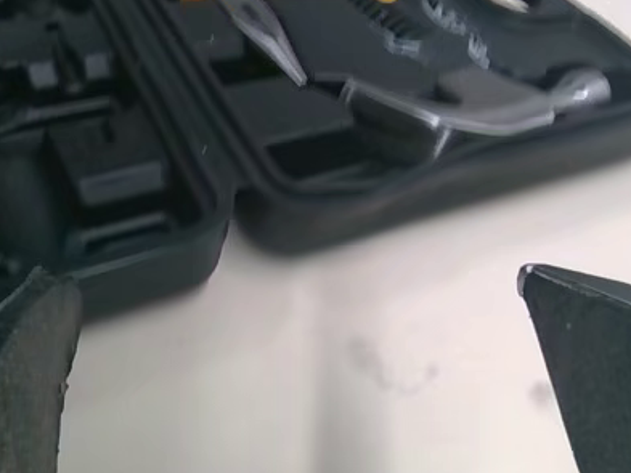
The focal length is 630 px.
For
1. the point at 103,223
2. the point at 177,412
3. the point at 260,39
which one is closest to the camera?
the point at 177,412

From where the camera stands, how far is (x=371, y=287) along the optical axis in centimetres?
19.3

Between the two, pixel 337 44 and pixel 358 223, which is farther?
pixel 337 44

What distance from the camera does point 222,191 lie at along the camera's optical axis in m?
0.176

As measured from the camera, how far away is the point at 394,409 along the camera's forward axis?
6.64 inches

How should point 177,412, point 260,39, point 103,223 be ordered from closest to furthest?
point 177,412 → point 103,223 → point 260,39

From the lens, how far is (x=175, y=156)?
0.613 ft

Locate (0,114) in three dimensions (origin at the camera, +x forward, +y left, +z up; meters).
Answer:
(0.201, 0.105, 0.041)

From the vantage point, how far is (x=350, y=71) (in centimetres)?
22.7

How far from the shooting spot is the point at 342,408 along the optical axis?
0.166m

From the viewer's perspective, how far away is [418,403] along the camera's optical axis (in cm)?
17.1

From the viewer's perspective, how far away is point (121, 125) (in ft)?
0.640

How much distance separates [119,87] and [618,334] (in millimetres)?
183

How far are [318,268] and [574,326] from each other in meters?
0.112

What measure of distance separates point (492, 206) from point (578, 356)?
14.5cm

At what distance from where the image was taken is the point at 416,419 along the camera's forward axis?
16.8cm

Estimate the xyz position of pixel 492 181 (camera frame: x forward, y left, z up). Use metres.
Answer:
(0.216, -0.058, 0.018)

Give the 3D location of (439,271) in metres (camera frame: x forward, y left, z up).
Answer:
(0.203, -0.038, -0.011)

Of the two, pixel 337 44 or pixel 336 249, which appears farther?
pixel 337 44

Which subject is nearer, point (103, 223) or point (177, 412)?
point (177, 412)

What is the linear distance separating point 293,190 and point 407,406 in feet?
0.218

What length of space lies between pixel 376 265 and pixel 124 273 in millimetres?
80

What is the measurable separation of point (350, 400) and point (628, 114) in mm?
151
